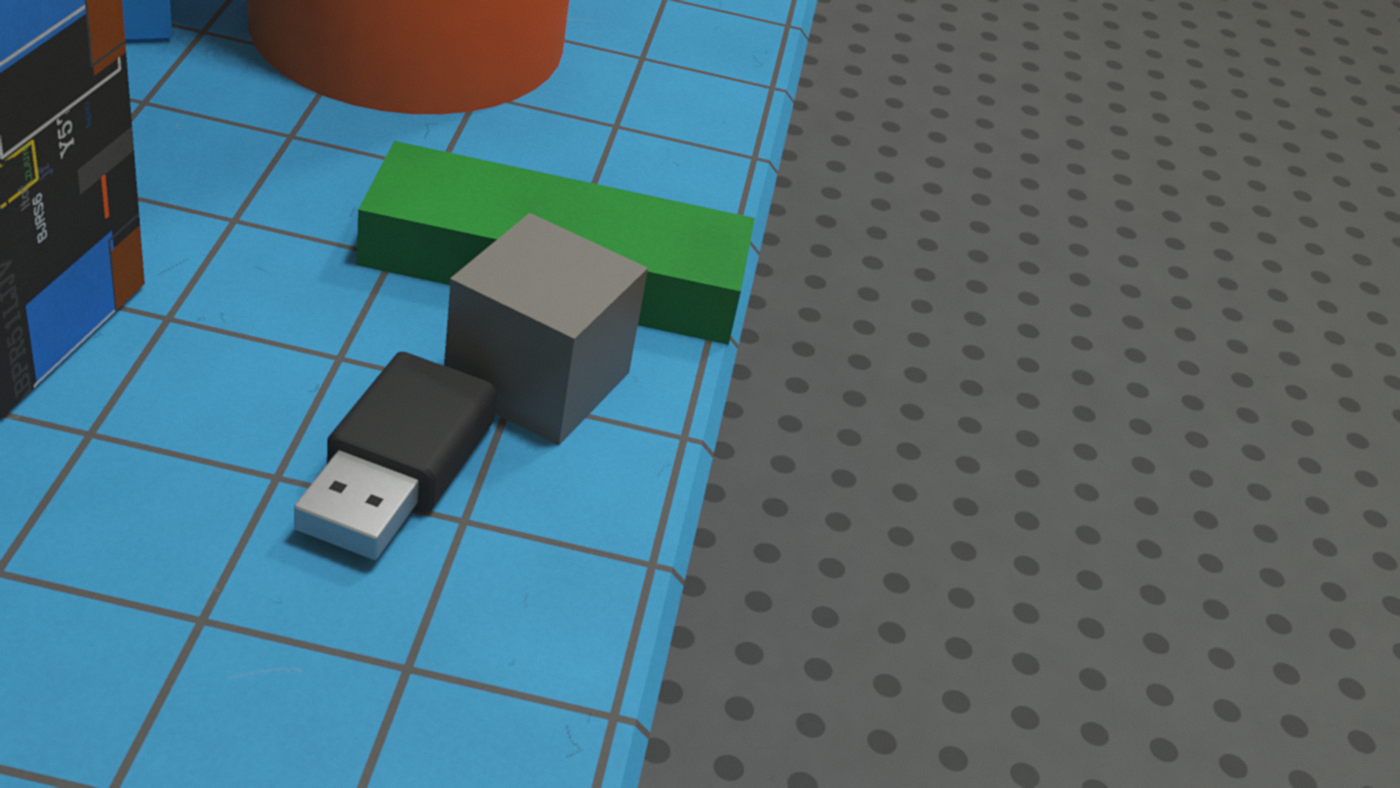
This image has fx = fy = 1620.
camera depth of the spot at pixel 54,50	8.0 inches
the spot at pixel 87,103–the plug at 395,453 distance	2.4 inches
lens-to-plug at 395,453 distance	8.5 inches
